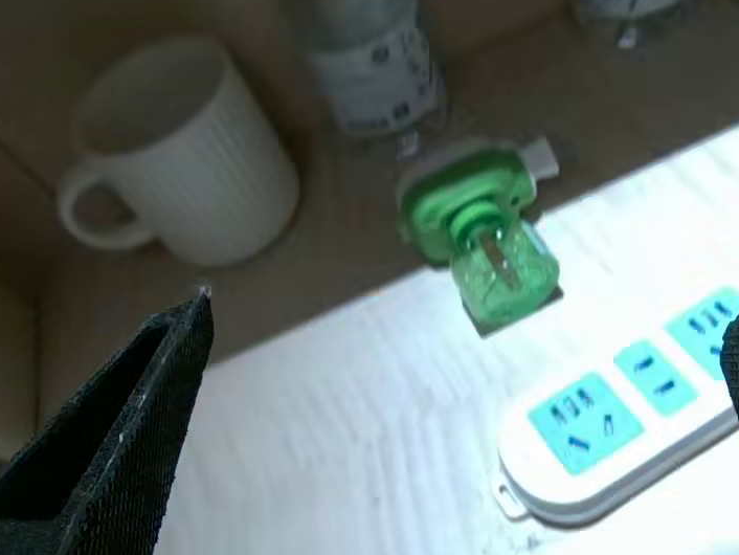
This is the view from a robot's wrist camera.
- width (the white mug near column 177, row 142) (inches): 5
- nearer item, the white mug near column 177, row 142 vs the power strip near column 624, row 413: power strip
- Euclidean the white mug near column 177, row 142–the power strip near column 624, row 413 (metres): 0.24
